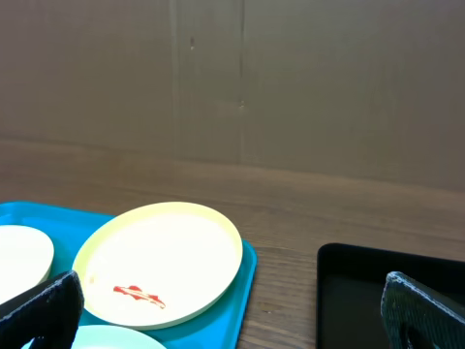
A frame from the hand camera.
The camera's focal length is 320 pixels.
<question>Judging by the photo, is the black tray at x=355, y=267 left of the gripper fingertips or right of them?</question>
<answer>Right</answer>
<question>From the camera's view, to reach the plate at x=157, y=262, which way must the black tray at x=355, y=267 travel horizontally?</question>
<answer>Left</answer>
